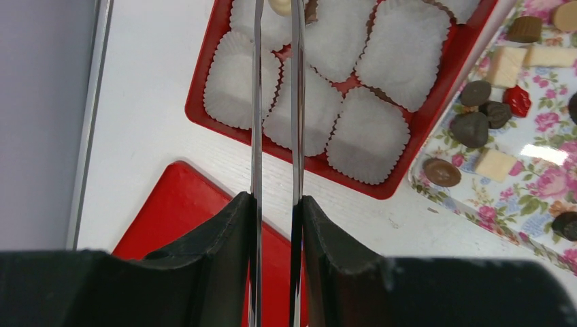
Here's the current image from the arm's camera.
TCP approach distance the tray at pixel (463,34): 16 cm
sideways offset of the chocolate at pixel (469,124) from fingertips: 17 cm to the right
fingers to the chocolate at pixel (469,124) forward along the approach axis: 12 cm
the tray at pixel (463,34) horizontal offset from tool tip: 15 cm to the right
